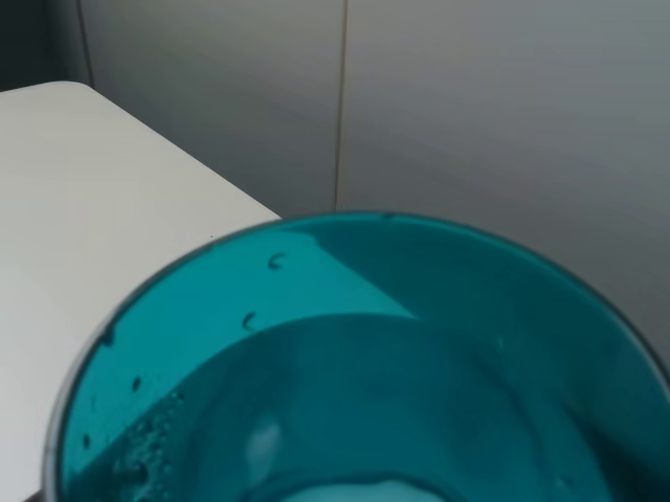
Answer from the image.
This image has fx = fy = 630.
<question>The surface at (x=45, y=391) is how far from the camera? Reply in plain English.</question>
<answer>Approximately 0.288 meters.</answer>
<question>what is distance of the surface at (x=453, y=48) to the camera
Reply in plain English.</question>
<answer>Its depth is about 0.403 meters.</answer>
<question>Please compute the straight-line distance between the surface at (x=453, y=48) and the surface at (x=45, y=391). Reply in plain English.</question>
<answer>Close to 0.306 meters.</answer>
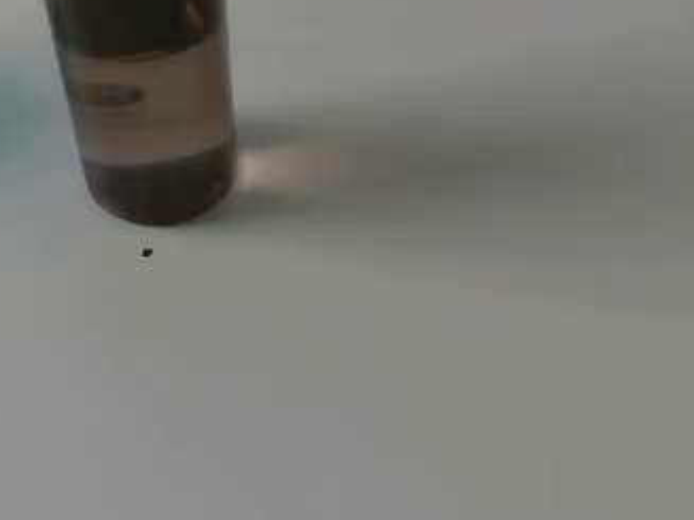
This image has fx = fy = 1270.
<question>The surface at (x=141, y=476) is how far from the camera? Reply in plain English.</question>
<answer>Approximately 0.422 meters.</answer>
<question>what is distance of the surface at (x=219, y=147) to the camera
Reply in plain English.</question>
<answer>Its depth is about 0.491 meters.</answer>
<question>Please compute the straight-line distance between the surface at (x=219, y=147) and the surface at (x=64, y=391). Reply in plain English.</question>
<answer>Close to 0.113 meters.</answer>
